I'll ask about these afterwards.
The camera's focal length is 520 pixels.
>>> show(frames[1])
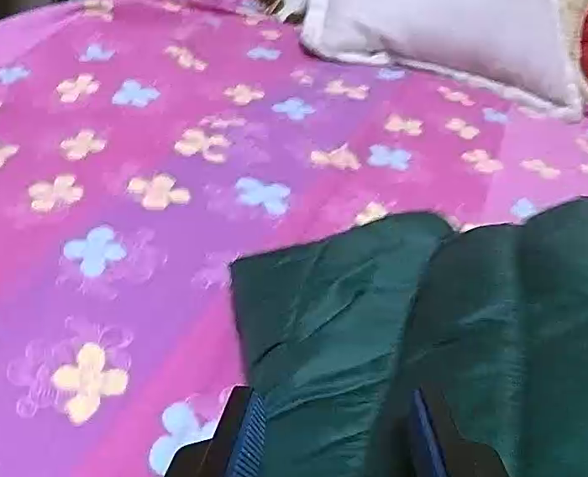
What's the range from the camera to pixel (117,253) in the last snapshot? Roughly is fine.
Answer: 11in.
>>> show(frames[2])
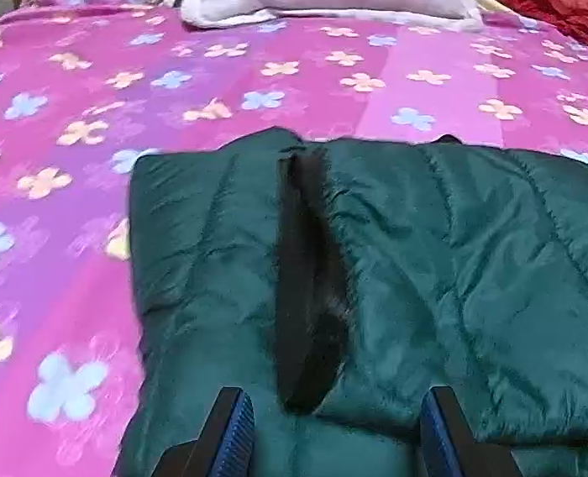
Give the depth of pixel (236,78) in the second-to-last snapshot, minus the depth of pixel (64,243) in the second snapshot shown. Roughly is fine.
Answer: 9in.
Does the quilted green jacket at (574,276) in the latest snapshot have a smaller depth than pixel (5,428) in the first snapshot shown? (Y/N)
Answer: Y.
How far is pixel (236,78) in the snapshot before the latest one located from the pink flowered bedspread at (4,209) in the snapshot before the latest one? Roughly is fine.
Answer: 11in.
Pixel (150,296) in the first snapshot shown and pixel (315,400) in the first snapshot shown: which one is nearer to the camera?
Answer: Pixel (315,400) in the first snapshot shown.
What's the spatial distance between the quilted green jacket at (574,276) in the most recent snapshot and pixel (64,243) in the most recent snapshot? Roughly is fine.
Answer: 11in.
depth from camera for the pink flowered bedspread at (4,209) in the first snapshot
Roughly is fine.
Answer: 12in.
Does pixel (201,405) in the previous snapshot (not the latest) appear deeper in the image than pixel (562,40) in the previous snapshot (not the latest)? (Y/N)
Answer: N.
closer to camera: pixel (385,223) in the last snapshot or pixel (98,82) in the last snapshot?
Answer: Pixel (385,223) in the last snapshot.
